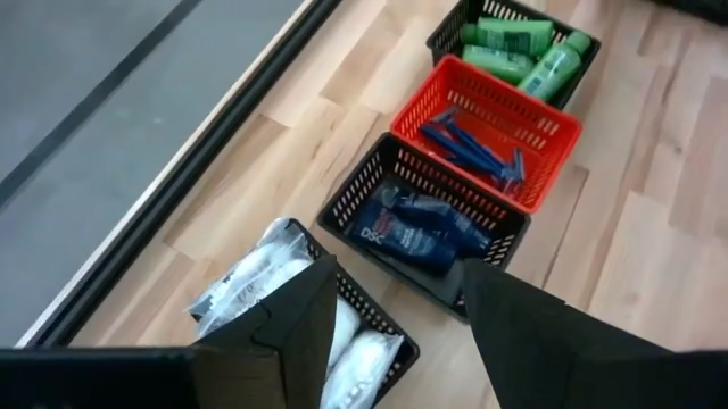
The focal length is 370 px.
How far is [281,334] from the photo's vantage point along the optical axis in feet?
0.20

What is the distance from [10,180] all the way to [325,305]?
6.055 ft

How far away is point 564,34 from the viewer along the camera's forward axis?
393mm

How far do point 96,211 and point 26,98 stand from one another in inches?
24.85

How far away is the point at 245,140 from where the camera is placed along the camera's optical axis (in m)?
0.41

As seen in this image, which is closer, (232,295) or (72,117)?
(232,295)

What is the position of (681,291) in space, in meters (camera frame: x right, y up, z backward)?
(0.300, -0.080, -0.347)

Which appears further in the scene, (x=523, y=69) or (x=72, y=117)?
(x=72, y=117)

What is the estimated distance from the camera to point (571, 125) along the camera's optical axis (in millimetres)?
349

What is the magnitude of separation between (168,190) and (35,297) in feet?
4.21

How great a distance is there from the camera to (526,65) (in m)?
0.41

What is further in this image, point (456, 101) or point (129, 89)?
point (129, 89)

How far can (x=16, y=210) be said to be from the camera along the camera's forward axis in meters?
1.32

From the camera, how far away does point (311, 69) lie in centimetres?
43.8

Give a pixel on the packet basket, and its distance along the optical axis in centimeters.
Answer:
[398,330], 28.8 centimeters

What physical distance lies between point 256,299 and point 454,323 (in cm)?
18.0

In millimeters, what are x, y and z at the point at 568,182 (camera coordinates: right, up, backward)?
(212, 27, -387)

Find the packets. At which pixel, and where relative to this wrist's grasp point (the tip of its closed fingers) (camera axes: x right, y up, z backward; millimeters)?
[270, 273], offset (-86, -32, -179)

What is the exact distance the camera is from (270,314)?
70 mm
